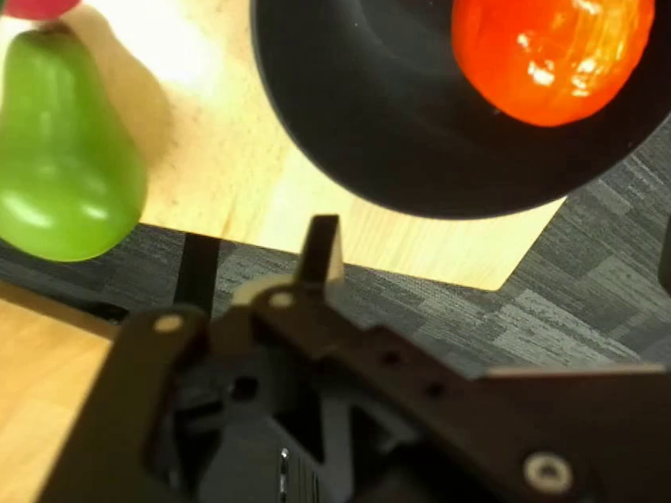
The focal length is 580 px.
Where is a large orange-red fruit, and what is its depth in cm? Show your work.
Location: (556, 25)
Opposite edges: (451, 29), (651, 29)
Size in pixels = 651 - 451 = 200 px
Real size: about 7.3 cm
Distance from the camera = focal length * real size / size in pixels = 580 * 7.3 / 200 = 21.2 cm
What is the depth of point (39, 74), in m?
0.229
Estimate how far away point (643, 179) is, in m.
1.527
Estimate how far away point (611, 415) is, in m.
0.087
